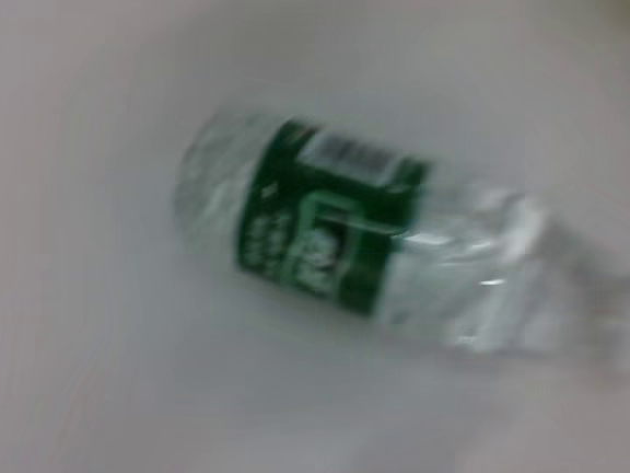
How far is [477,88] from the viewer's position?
0.29 metres

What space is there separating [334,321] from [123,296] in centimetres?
8.9

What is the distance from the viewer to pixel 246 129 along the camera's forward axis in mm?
230

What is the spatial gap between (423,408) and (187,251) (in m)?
0.12

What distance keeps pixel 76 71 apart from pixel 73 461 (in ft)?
0.57

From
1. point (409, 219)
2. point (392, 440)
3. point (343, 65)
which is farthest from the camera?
point (343, 65)

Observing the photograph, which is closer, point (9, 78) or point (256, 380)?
point (256, 380)

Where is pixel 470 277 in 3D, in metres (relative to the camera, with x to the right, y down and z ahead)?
(0.051, 0.013, 0.217)

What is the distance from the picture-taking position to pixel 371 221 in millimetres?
213

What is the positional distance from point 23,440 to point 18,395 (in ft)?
0.06

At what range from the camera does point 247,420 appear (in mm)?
255

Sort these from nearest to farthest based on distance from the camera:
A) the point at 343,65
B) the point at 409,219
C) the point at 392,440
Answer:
the point at 409,219, the point at 392,440, the point at 343,65

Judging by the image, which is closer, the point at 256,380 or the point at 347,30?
the point at 256,380

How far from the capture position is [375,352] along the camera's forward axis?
0.850ft

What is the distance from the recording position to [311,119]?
0.29 metres

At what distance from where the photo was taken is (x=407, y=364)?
25.7cm

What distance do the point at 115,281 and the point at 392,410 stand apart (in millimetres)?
125

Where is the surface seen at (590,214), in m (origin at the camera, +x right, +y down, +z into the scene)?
(0.111, -0.009, 0.269)

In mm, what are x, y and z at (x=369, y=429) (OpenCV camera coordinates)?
(20, 73, 250)

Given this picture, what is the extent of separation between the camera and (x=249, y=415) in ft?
0.84

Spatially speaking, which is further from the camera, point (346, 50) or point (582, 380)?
point (346, 50)

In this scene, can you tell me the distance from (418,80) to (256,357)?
141 millimetres

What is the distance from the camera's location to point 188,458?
0.828ft
